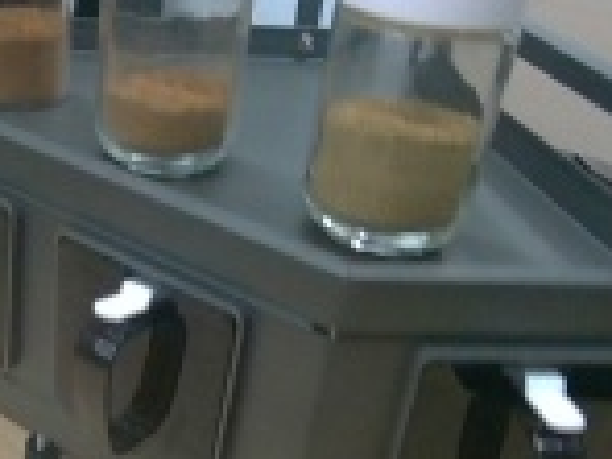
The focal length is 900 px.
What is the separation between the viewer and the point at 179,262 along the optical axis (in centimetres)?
31.2

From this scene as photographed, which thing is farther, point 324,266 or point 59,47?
point 59,47

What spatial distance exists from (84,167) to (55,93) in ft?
0.47

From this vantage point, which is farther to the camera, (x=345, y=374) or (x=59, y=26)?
(x=59, y=26)

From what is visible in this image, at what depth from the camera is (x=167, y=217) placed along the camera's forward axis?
0.31 m

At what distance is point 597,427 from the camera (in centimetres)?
32.2

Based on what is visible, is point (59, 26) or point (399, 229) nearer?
point (399, 229)

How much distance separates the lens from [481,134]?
1.065 feet

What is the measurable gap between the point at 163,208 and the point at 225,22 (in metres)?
0.10

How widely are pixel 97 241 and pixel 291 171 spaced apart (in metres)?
0.11

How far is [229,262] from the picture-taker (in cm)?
30.0

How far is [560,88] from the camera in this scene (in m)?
1.67

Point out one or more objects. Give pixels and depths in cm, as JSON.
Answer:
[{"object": "rack", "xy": [312, 316], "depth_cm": 28.8}]

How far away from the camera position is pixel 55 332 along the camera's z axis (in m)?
0.36

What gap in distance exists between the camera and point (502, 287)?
11.73 inches

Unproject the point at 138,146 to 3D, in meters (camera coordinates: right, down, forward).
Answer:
(-0.071, -0.035, 0.379)

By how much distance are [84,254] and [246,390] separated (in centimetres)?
8.2

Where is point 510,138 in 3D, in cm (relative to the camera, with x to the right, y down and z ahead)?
(9.1, -4.1, 45.3)
